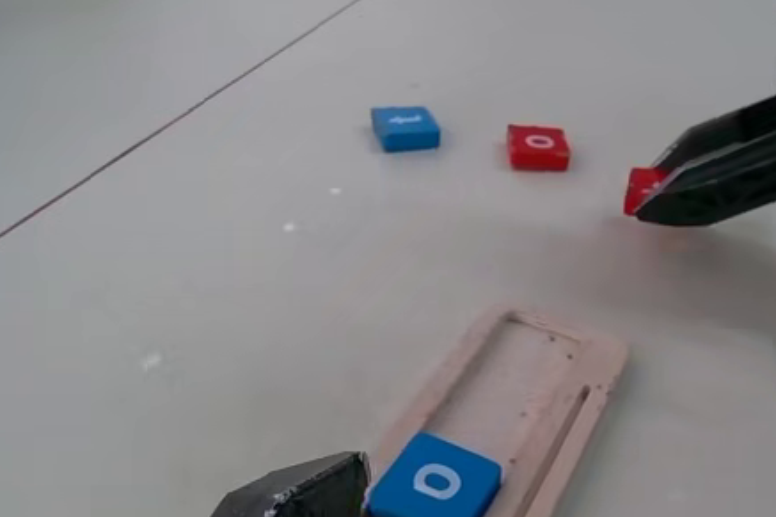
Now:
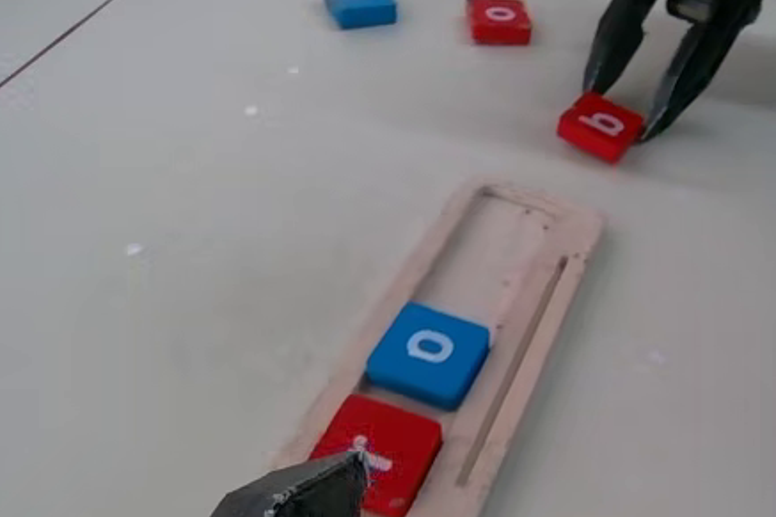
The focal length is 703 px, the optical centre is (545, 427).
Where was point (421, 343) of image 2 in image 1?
[428, 478]
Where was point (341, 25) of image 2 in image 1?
[386, 148]
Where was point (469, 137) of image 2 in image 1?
[499, 261]
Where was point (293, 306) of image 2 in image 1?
[304, 430]
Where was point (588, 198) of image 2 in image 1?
[615, 327]
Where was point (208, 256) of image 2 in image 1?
[226, 373]
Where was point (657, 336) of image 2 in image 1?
[679, 478]
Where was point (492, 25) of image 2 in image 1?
[531, 153]
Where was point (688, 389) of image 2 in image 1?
out of view
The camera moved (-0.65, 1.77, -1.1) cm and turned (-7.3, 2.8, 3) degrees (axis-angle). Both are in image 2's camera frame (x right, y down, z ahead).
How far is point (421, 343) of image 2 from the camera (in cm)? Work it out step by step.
Match in image 1: (428, 478)
Lens distortion: small
Without the rotation = (428, 478) rotated by (7.3, -2.8, -3) degrees = (393, 395)
Parallax in y = 395 - 343 = 52 px
Pixels from centre = 395 - 427 = -32 px
Depth = (focal length · move down - pixels from centre · move ahead) / parallax = (703 · 1.77 - (-32) · (-1.1)) / 52 = (1244.31 - 35.2) / 52 = 1209.11 / 52 = 23.3 cm
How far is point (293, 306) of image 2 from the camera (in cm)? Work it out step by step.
Match in image 1: (304, 430)
Lens distortion: small
Without the rotation = (304, 430) rotated by (7.3, -2.8, -3) degrees = (261, 353)
Parallax in y = 353 - 306 = 47 px
Pixels from centre = 353 - 427 = -74 px
Depth = (focal length · move down - pixels from centre · move ahead) / parallax = (703 · 1.77 - (-74) · (-1.1)) / 47 = (1244.31 - 81.4) / 47 = 1162.91 / 47 = 24.7 cm
